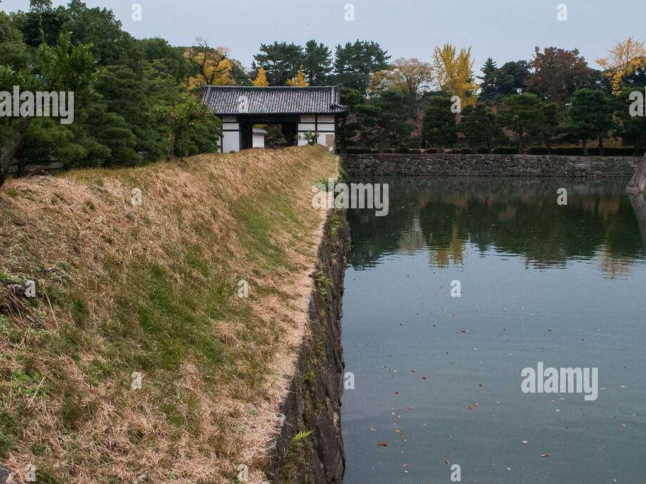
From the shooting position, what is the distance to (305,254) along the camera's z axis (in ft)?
39.1

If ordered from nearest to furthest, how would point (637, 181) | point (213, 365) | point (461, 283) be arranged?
point (213, 365)
point (461, 283)
point (637, 181)

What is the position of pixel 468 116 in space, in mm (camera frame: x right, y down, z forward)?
(10787, -9316, 53298)

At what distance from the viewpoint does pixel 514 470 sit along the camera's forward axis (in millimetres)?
6902

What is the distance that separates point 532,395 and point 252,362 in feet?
14.0

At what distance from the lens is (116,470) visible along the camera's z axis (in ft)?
12.9

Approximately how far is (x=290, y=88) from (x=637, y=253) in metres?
28.7

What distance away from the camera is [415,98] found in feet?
230

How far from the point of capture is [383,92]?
54471 millimetres

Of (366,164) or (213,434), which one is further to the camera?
(366,164)

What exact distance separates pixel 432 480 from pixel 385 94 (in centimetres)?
4837

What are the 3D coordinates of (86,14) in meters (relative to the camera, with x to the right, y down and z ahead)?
(-7.54, -7.28, 23.37)

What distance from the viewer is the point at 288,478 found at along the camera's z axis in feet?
15.7

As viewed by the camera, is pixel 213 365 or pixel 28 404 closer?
pixel 28 404

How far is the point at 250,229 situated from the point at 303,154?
1826 cm

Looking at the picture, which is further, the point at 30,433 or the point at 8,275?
the point at 8,275

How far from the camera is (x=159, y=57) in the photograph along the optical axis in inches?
1918

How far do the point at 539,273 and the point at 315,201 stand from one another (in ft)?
21.0

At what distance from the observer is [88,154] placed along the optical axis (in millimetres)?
18484

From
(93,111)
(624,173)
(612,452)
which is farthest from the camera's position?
(624,173)

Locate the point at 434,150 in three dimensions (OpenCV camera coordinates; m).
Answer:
(8.66, -7.12, 56.01)

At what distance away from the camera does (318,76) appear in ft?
231

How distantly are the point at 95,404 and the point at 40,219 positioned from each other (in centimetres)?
208
